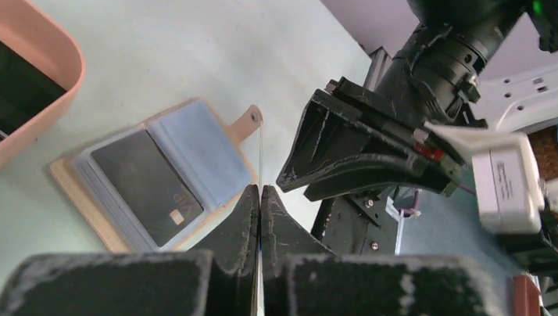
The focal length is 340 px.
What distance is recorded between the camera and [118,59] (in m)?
0.296

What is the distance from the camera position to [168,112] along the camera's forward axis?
0.310m

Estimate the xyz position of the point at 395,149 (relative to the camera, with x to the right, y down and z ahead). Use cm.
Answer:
(7.3, -0.6, 21.6)

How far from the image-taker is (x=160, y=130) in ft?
0.940

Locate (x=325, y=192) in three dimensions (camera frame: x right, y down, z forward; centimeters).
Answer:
(4.1, 3.0, 30.1)

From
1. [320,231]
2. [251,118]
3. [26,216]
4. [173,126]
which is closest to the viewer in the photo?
[26,216]

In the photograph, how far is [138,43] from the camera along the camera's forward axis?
31.8 centimetres

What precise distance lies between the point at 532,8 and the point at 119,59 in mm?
317

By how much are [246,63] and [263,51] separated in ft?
0.148

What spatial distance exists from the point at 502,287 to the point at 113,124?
0.693 metres

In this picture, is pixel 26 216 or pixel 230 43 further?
pixel 230 43

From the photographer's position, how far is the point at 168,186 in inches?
10.45

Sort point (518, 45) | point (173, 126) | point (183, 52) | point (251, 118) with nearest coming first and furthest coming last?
1. point (173, 126)
2. point (251, 118)
3. point (183, 52)
4. point (518, 45)

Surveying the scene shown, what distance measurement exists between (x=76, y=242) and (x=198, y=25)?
26.8 cm

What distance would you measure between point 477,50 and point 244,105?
0.759ft

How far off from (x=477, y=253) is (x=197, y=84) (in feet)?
1.857

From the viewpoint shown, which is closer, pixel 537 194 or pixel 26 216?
pixel 537 194

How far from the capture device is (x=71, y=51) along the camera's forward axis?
0.232m

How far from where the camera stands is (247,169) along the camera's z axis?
335 millimetres

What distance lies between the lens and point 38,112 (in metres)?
0.224

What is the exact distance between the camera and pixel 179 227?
0.845 ft

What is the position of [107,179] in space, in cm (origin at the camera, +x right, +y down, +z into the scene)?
(-12.3, 1.5, 23.5)

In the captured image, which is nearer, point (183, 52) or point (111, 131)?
point (111, 131)
